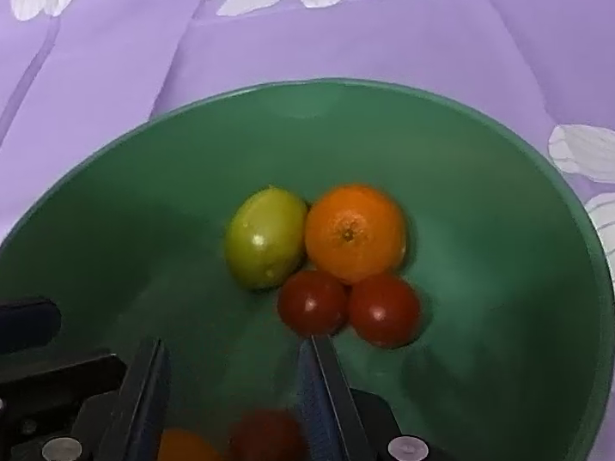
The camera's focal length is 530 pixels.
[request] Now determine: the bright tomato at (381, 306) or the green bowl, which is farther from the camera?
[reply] bright tomato
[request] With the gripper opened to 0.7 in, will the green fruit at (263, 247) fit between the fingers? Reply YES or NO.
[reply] NO
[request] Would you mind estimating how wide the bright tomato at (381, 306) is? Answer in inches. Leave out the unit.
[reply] 1.1
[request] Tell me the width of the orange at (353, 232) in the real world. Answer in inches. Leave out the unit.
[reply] 1.7
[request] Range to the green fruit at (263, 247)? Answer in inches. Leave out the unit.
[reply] 8.9
